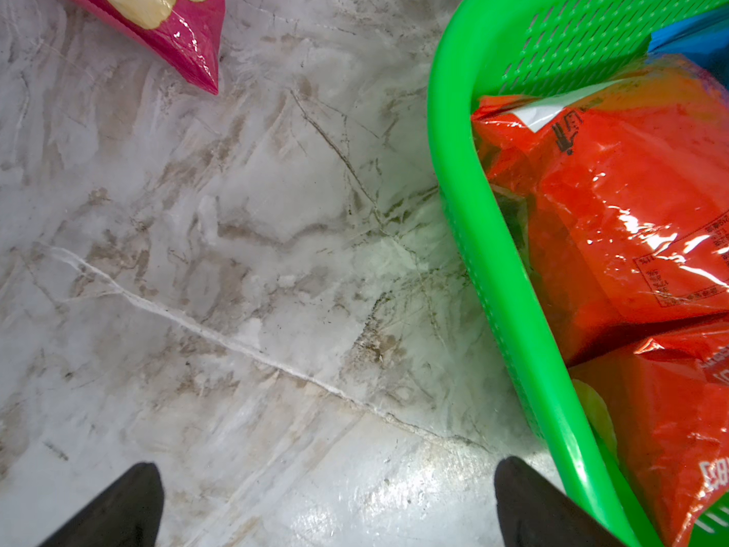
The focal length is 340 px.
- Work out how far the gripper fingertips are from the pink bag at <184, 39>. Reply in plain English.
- I estimate 20.7 cm.
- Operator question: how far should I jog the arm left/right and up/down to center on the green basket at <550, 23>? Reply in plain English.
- 9.9 cm right and 11.4 cm up, then it's aligned.
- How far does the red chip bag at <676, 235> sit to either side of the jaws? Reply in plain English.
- 13.1 cm right, approximately.
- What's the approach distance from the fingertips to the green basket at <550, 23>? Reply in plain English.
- 12.2 cm in the pointing direction.
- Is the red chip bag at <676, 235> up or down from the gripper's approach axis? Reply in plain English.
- In the tool frame, pointing straight at the red chip bag at <676, 235> requires the gripper to move up.
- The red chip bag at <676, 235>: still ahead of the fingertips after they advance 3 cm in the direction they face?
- Yes.
